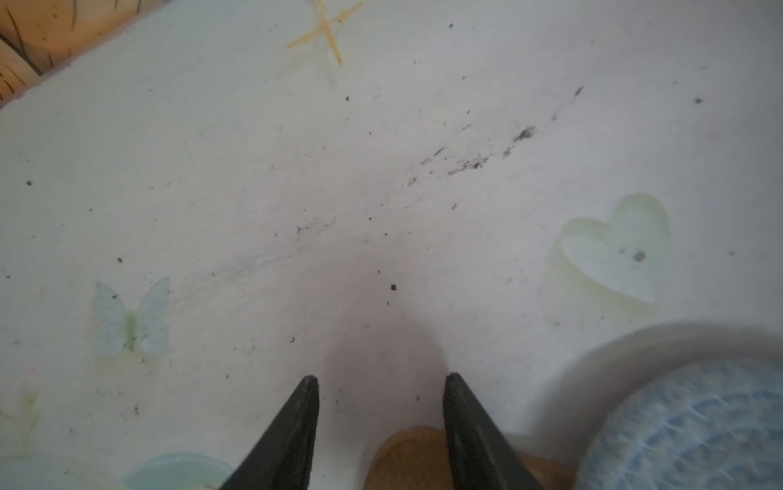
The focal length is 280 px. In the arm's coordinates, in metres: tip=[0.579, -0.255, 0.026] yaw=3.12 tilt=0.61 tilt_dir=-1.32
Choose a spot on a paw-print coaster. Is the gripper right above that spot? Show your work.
Paw-print coaster: pixel (407, 458)
Where the gripper would land: (383, 386)
Offset right in the image ≈ 0.008 m
Offset up in the image ≈ -0.021 m
Image right, in the arm's axes = (cos(yaw), sin(yaw)) = (cos(3.12), sin(3.12)) = (-1.000, 0.022)
Image up, in the arm's axes = (-sin(yaw), cos(yaw)) = (-0.022, -1.000)
Move = offset right * image right + offset up * image up = 0.008 * (-1.000, 0.022) + (-0.021) * (-0.022, -1.000) = (-0.008, 0.021) m
Goal = tip + move = (0.579, -0.255) + (-0.008, 0.021) = (0.571, -0.234) m
Distance to move = sqrt((-0.008)^2 + 0.021^2) = 0.022 m
Lined up (within 0.02 m)? 0.022 >= 0.02, so no
